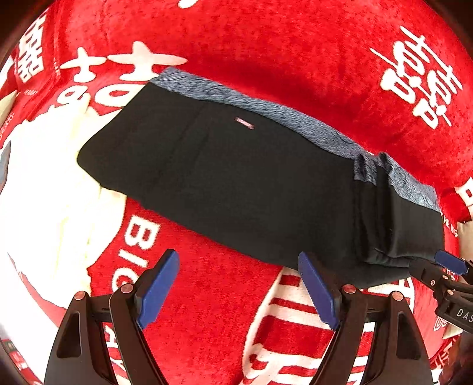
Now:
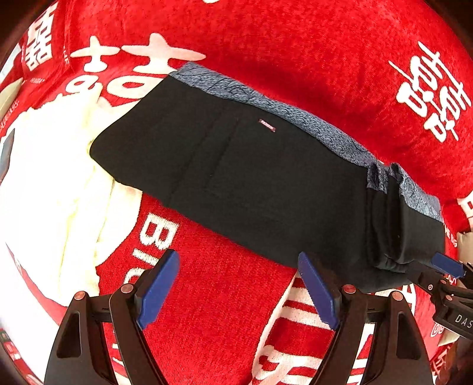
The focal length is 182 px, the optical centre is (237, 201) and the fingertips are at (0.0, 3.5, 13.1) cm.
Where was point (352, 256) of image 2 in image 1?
[341, 251]
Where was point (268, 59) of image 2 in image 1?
[246, 57]
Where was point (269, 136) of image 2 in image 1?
[246, 133]
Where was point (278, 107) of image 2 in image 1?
[255, 104]
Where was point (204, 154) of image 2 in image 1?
[182, 156]
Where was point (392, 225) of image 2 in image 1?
[383, 217]
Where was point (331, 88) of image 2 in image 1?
[311, 80]
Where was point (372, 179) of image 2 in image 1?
[359, 171]
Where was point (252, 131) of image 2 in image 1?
[229, 130]
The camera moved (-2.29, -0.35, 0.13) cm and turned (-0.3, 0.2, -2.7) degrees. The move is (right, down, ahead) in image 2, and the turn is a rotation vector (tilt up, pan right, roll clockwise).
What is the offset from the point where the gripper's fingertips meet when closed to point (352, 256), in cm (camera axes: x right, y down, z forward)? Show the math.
Match in image 1: (341, 251)
Lens distortion: too large to triangulate
Depth ≈ 18.0 cm
Right of the camera ≈ 13.7 cm
Down from the camera ≈ 6.5 cm
Offset = (right, down, depth) - fingertips = (13.7, 6.5, 18.0) - (0.0, 3.5, 13.1) = (13.7, 3.0, 4.9) cm
Between the fingers? no
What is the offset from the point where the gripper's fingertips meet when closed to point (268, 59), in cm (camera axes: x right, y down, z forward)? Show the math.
Match in image 1: (246, 57)
Lens distortion: too large to triangulate
Depth ≈ 20.9 cm
Right of the camera ≈ 4.5 cm
Down from the camera ≈ -21.2 cm
Offset = (right, down, depth) - fingertips = (4.5, -21.2, 20.9) - (0.0, 3.5, 13.1) = (4.5, -24.7, 7.8) cm
Between the fingers? no
